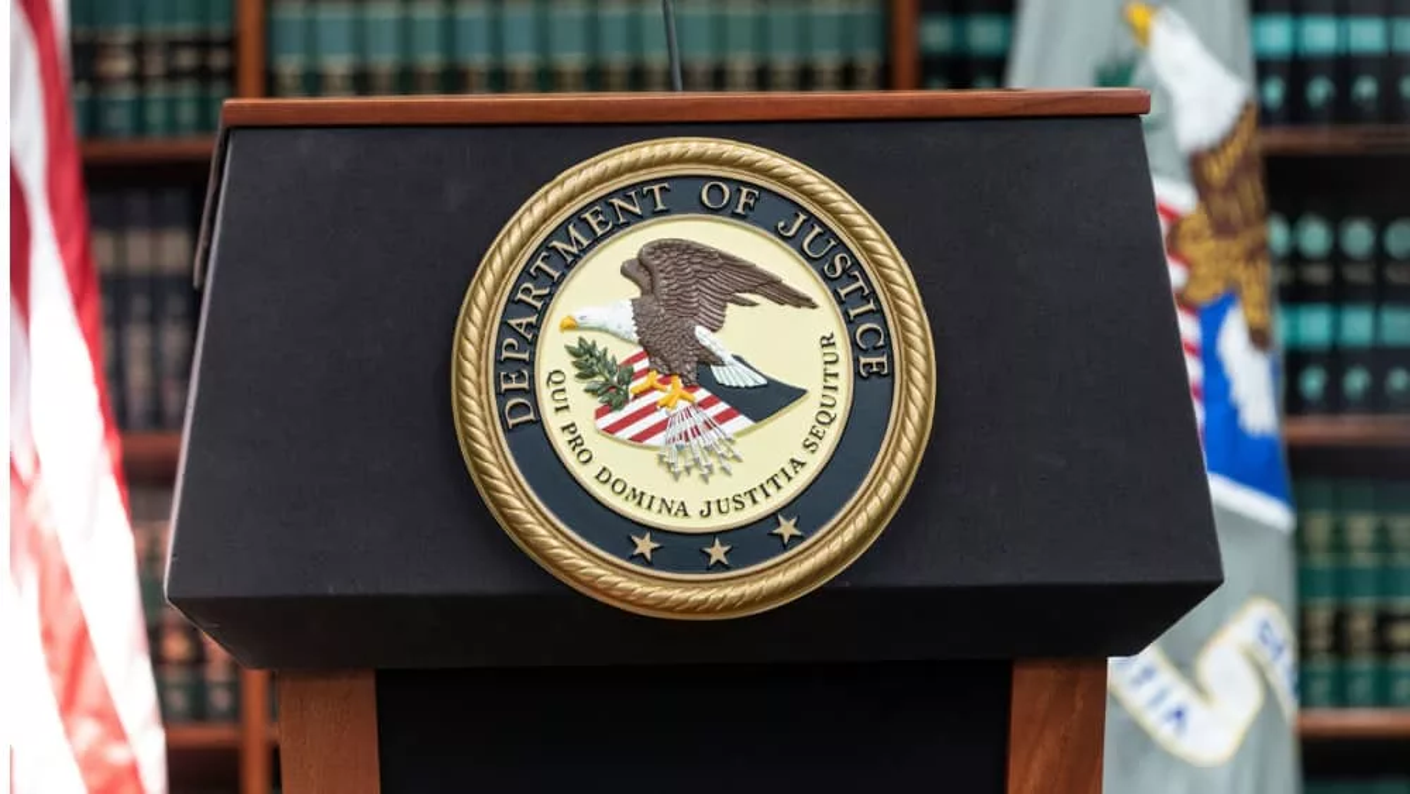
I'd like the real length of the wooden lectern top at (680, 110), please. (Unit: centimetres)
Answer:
68.4 centimetres
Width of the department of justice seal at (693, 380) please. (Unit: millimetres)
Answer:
346 millimetres
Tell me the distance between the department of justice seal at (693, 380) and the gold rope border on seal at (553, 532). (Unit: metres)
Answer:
0.152 metres
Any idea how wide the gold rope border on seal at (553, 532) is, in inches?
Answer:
13.5 inches
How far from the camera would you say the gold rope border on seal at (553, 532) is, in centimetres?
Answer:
179.4 centimetres
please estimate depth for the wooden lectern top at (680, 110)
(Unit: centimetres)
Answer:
188.0 centimetres
